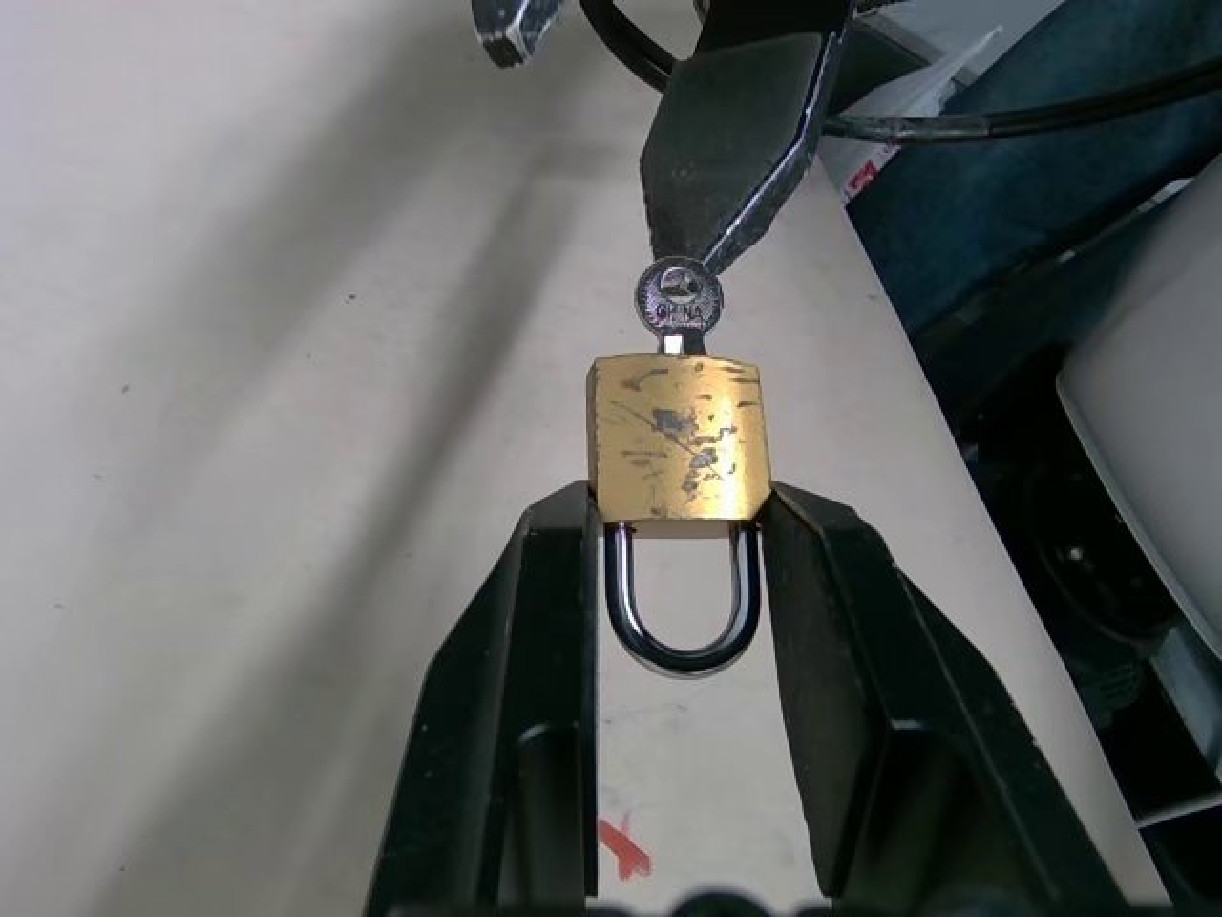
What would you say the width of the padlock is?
approximately 0.022 meters
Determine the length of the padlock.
approximately 0.054 meters
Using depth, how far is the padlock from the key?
approximately 0.021 meters
